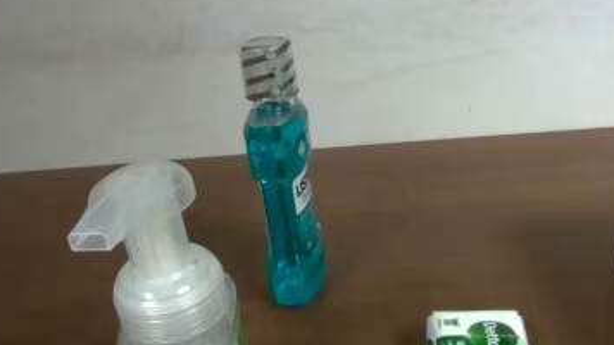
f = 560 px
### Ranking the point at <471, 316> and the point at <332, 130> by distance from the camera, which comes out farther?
The point at <332, 130>.

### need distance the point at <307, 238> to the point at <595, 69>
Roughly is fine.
40 centimeters.

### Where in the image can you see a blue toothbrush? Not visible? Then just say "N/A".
N/A

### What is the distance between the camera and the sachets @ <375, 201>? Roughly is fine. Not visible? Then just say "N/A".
N/A

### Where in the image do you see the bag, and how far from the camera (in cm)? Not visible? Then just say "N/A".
N/A

